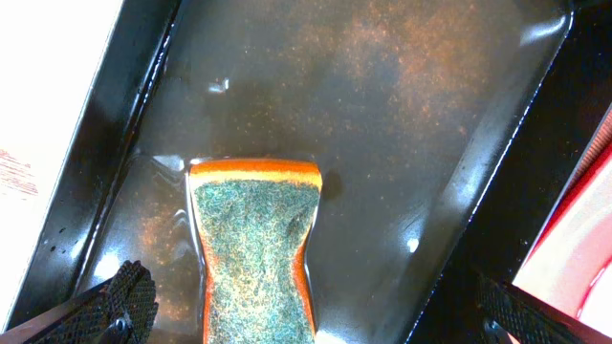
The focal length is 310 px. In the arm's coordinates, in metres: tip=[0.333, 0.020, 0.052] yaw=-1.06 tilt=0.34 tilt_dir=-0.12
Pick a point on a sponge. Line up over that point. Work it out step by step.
Sponge: pixel (253, 249)
Where the gripper would land: (287, 238)
Offset right in the picture: about -0.014 m
Offset up in the picture: about -0.005 m
Picture right, in the arm's axes = (cos(yaw), sin(yaw)) = (cos(-1.06), sin(-1.06)) = (0.489, -0.872)
Picture up, in the arm's axes = (-sin(yaw), cos(yaw)) = (0.872, 0.489)
Move = offset right * picture right + offset up * picture up = -0.014 * (0.489, -0.872) + (-0.005) * (0.872, 0.489) = (-0.011, 0.010) m
New position = tip + move = (0.333, 0.020) + (-0.011, 0.010) = (0.322, 0.030) m
Distance to move = sqrt((-0.011)^2 + 0.010^2) = 0.015 m
Already lined up (within 0.02 m)? 0.015 < 0.02, so yes
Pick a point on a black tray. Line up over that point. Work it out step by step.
Black tray: pixel (459, 143)
Where the gripper would land: (287, 238)
Offset right in the picture: about 0.095 m
Offset up in the picture: about 0.036 m
Picture right, in the arm's axes = (cos(yaw), sin(yaw)) = (cos(-1.06), sin(-1.06)) = (0.489, -0.872)
Picture up, in the arm's axes = (-sin(yaw), cos(yaw)) = (0.872, 0.489)
Move = offset right * picture right + offset up * picture up = 0.095 * (0.489, -0.872) + 0.036 * (0.872, 0.489) = (0.078, -0.065) m
New position = tip + move = (0.333, 0.020) + (0.078, -0.065) = (0.411, -0.045) m
Distance to move = sqrt(0.078^2 + (-0.065)^2) = 0.102 m
Already lined up (within 0.02 m)? 0.102 >= 0.02, so no
